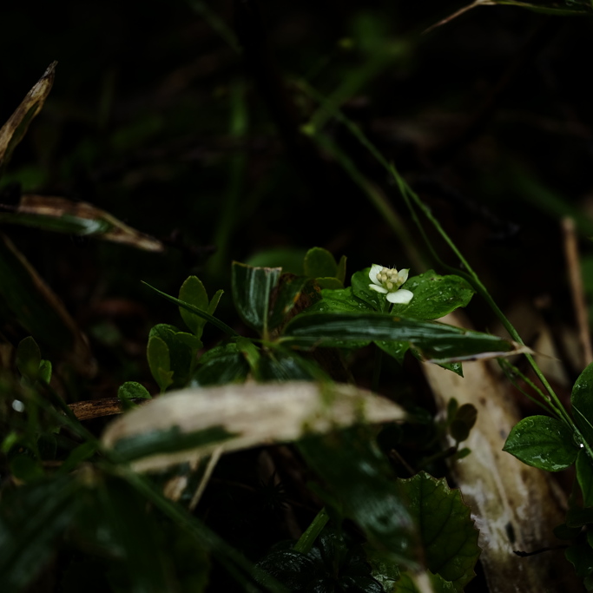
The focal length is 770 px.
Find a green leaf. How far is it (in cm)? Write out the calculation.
Position in the image: (395, 331)
Edge pixels: (288, 326), (526, 348)
Span in pixels = sqrt((526 - 288)**2 + (348 - 326)**2) = 239 px
True span ~ 10.3 cm
Depth = focal length * true span / span in pixels = 770 * 10.3 / 239 = 33.2 cm
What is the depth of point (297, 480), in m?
0.412
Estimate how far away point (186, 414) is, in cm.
29.2
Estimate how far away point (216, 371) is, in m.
0.326
